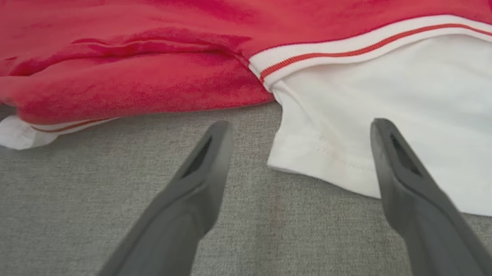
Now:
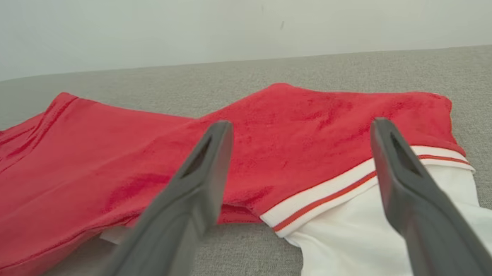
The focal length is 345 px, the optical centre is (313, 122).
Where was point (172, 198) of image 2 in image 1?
on the gripper
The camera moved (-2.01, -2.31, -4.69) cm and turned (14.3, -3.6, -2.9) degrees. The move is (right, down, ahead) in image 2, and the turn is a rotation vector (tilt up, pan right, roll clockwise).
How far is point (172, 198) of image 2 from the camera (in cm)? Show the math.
Same point in image 1: it moves with the camera, so can't triangulate
Estimated depth ≈ 7.9 cm
